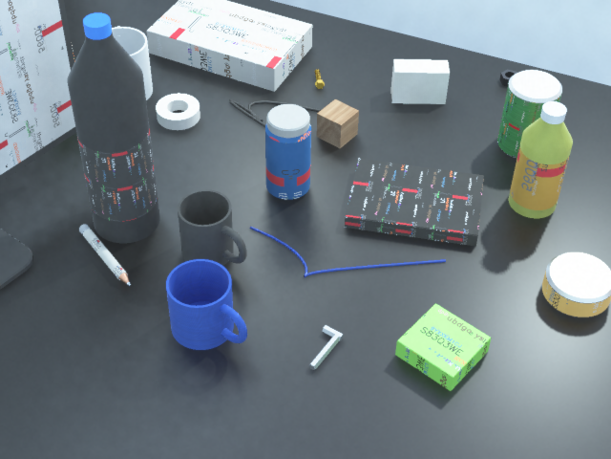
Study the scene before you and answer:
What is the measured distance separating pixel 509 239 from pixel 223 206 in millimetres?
379

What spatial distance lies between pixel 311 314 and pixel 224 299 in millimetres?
131

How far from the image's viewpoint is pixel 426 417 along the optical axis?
112.1 centimetres

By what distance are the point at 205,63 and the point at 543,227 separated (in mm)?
587

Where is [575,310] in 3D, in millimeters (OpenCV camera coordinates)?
(328, 98, 1216)

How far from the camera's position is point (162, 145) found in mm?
1448

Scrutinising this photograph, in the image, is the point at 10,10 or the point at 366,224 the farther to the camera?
the point at 366,224

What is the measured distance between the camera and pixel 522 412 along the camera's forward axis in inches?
44.41

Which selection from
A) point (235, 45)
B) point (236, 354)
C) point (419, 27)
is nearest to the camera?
point (236, 354)

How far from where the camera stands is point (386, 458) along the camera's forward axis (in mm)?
1083

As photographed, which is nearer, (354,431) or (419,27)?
(354,431)

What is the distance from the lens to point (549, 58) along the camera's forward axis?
1.81 m

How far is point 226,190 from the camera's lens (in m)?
1.38

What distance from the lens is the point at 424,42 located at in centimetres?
164.5

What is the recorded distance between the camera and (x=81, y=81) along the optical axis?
1.14 metres

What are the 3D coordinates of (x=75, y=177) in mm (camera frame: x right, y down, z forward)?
(-321, -73, 1396)

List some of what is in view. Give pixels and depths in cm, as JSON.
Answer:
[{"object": "book", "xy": [415, 202], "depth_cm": 134.3}, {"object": "mug", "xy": [212, 235], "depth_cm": 123.5}]

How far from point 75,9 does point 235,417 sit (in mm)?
881
